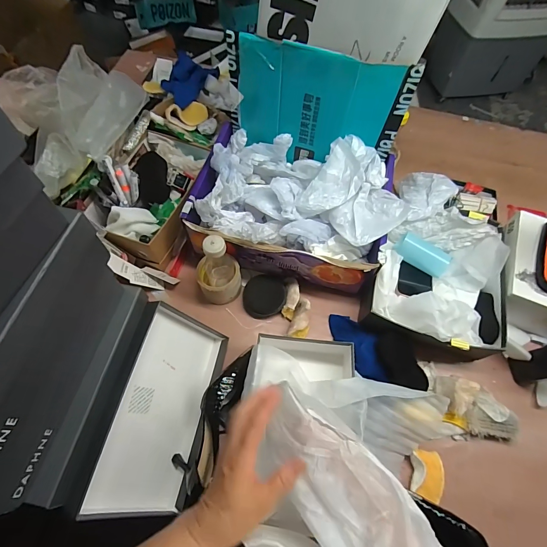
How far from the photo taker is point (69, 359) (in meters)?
0.401

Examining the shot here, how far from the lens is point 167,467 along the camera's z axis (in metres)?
0.547

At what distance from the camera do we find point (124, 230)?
67.9cm

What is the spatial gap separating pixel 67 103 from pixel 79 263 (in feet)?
1.388

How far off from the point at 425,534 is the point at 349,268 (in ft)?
1.320

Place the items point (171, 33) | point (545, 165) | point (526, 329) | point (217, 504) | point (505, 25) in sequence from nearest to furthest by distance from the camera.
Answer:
point (217, 504) < point (526, 329) < point (545, 165) < point (505, 25) < point (171, 33)

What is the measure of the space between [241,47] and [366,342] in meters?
0.619

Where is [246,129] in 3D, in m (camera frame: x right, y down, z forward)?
(-0.063, -0.336, 0.750)

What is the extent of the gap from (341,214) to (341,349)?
27.5 centimetres

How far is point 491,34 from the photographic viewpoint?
1697mm

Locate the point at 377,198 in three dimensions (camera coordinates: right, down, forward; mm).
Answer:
(207, -149, 639)

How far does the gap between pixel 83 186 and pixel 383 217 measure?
633 millimetres

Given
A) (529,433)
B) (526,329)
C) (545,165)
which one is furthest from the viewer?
(545,165)

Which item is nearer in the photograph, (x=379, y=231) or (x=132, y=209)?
(x=379, y=231)

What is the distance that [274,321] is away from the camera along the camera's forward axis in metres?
0.696

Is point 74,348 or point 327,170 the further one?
point 327,170

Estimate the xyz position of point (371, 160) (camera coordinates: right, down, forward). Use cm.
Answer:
(20.8, -24.1, 68.4)

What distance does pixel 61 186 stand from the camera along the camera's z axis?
2.295ft

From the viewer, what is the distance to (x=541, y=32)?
5.560ft

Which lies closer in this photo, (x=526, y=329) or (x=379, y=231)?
(x=379, y=231)

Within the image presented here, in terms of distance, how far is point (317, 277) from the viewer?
69.7cm

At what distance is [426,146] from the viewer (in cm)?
96.3

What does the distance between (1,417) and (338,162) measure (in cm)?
63.5
